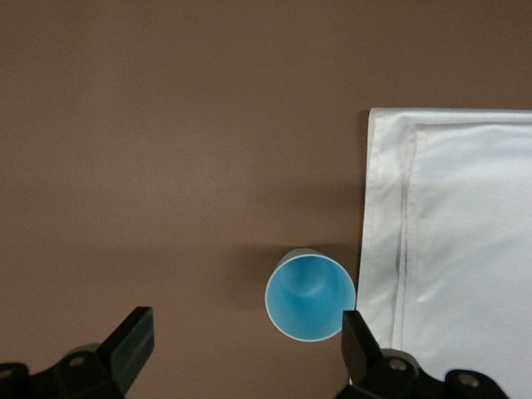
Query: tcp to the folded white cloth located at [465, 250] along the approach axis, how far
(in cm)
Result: Close to 18cm.
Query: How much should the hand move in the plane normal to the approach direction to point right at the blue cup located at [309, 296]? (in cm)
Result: Move 5cm to the right and 6cm down.
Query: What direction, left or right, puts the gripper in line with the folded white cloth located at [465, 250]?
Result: My answer: right.
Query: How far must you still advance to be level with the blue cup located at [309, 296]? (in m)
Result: Approx. 0.18m.
